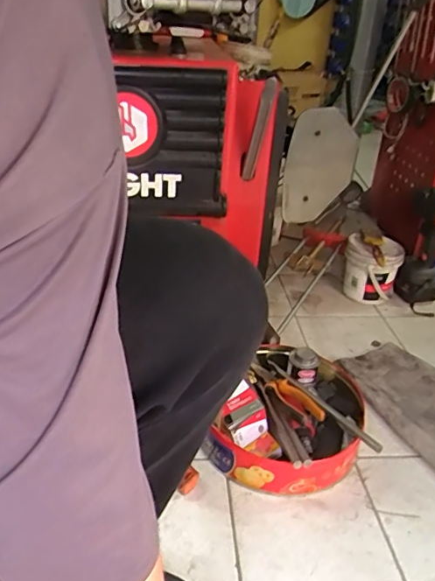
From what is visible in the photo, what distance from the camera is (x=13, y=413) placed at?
0.20 meters

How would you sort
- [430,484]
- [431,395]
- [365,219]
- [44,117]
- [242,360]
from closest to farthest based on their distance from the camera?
[44,117], [242,360], [430,484], [431,395], [365,219]

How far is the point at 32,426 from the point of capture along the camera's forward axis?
20.1 centimetres

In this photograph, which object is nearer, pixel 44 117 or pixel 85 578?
pixel 44 117

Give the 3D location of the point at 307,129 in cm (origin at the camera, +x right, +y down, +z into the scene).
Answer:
(17.9, -32.0, 99.8)

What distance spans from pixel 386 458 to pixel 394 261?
49.1 centimetres

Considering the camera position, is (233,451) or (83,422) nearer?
(83,422)

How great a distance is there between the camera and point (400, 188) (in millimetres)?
1375

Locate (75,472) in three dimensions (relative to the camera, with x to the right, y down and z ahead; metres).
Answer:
(-0.063, 0.081, 0.218)

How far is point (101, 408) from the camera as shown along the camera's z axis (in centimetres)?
23.0

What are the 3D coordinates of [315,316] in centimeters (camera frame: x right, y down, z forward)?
(21.9, 5.8, 111.9)

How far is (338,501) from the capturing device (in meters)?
0.70

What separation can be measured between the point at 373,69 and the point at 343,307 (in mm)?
720

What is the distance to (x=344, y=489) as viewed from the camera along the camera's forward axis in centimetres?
71.7

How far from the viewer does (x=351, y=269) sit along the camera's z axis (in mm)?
1162

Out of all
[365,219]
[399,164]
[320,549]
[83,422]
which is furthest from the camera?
[365,219]

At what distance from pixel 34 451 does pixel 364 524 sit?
0.60 m

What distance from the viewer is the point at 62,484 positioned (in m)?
0.21

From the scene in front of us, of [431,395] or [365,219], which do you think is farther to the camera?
[365,219]

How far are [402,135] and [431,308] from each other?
1.528ft

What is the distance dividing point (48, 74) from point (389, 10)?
165.4 cm

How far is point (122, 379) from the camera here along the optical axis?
10.08 inches
